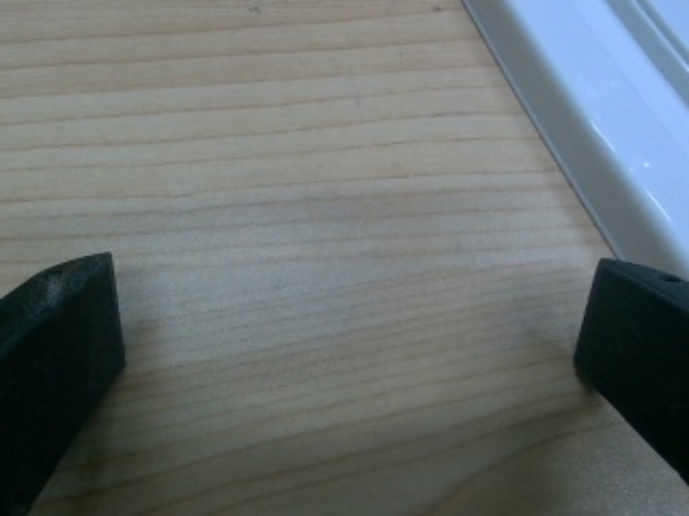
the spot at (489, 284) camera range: 10.7 centimeters
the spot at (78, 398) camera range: 6.9 centimeters
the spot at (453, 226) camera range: 11.3 centimeters
